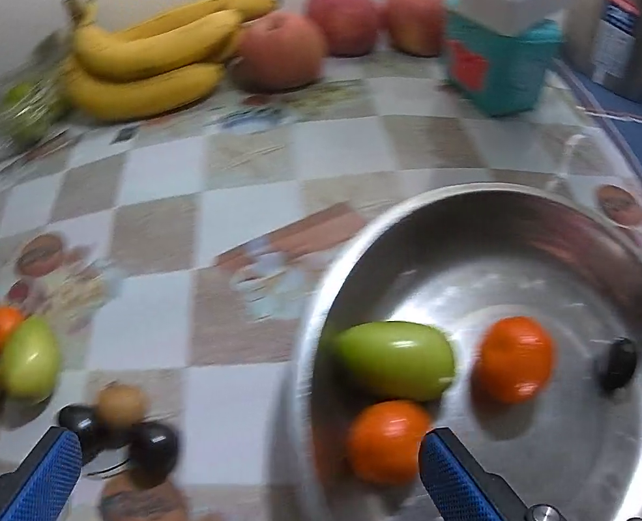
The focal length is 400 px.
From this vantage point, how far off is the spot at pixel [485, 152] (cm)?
27.5 cm

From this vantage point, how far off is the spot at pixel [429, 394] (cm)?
16.6 cm

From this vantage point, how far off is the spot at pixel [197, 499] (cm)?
16.1 cm

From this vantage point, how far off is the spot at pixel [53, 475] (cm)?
7.0 cm

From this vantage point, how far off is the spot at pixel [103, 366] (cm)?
20.1 cm

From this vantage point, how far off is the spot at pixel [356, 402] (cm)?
18.1 cm

